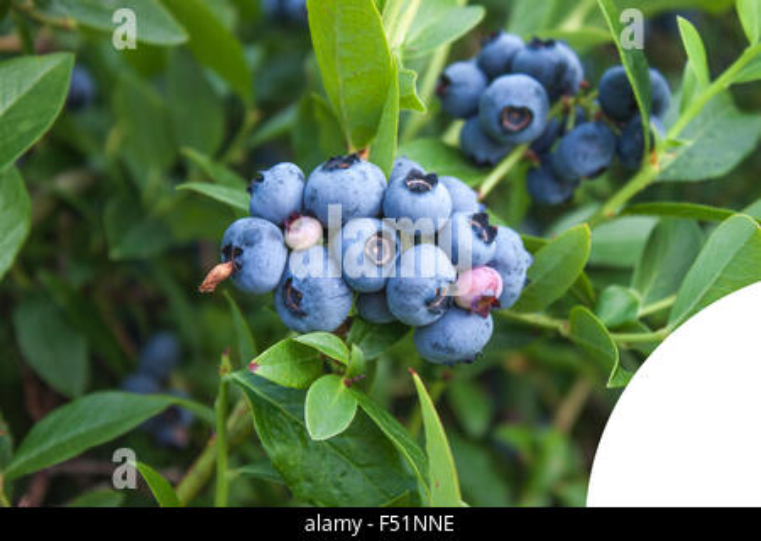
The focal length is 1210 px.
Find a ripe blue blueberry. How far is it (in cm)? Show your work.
Location: (313, 293)
Edge pixels: (308, 249), (315, 330)
Apparent size = √((315 − 308)² + (330 − 249)²) = 81 px
True size ≈ 1.5 cm
Distance = focal length × true size ÷ apparent size = 1210 × 1.5 ÷ 81 = 22.4 cm
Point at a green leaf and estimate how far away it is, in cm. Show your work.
Location: (327, 459)
Edge pixels: (232, 376), (396, 496)
Apparent size = √((396 − 232)² + (496 − 376)²) = 203 px
True size ≈ 4.2 cm
Distance = focal length × true size ÷ apparent size = 1210 × 4.2 ÷ 203 = 25.0 cm
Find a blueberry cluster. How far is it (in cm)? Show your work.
Location: (376, 252)
Edge pixels: (230, 225), (525, 279)
Apparent size = √((525 − 230)² + (279 − 225)²) = 300 px
True size ≈ 5.7 cm
Distance = focal length × true size ÷ apparent size = 1210 × 5.7 ÷ 300 = 23.0 cm
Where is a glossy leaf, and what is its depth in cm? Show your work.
Location: (437, 453)
Edge pixels: (416, 374), (448, 506)
Apparent size = √((448 − 416)² + (506 − 374)²) = 136 px
True size ≈ 2.5 cm
Distance = focal length × true size ÷ apparent size = 1210 × 2.5 ÷ 136 = 22.2 cm
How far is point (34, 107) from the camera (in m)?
0.28
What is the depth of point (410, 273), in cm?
22.6
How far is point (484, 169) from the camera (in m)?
0.28
